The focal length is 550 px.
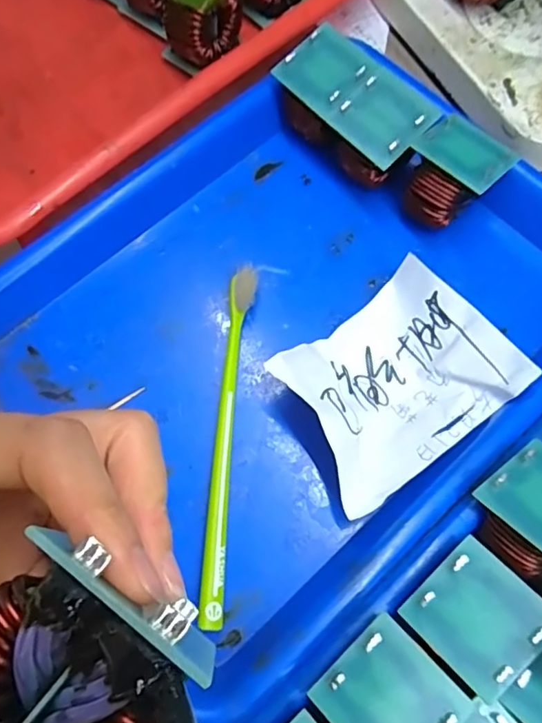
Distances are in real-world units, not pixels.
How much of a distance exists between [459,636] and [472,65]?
1.089 ft

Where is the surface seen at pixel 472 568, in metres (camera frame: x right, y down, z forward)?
(0.083, 0.086, 0.222)

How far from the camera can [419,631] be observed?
0.219m

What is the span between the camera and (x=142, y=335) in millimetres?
315

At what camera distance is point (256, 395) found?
0.301 m

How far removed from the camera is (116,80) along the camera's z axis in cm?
38.5

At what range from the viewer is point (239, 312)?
12.22 inches

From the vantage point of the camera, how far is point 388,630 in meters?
0.213

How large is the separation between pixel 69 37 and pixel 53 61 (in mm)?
23

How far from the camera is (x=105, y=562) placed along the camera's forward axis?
0.104 meters

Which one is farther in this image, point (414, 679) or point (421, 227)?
point (421, 227)

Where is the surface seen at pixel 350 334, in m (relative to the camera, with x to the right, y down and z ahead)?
(0.045, -0.014, 0.311)

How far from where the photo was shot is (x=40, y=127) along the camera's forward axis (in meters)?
0.373

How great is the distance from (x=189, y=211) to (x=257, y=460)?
0.165 m

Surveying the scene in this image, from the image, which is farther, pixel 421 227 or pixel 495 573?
pixel 421 227

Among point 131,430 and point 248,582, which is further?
point 248,582

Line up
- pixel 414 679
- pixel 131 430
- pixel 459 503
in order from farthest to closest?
1. pixel 459 503
2. pixel 414 679
3. pixel 131 430

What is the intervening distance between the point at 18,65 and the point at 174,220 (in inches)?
7.09

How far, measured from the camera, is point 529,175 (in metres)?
0.319

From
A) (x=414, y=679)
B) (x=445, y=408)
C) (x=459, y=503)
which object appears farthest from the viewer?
(x=445, y=408)

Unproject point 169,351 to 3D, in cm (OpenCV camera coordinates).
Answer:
(-5.9, -0.5, 31.3)

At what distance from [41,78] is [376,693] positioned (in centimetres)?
42.9

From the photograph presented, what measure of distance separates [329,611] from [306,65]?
0.988 feet
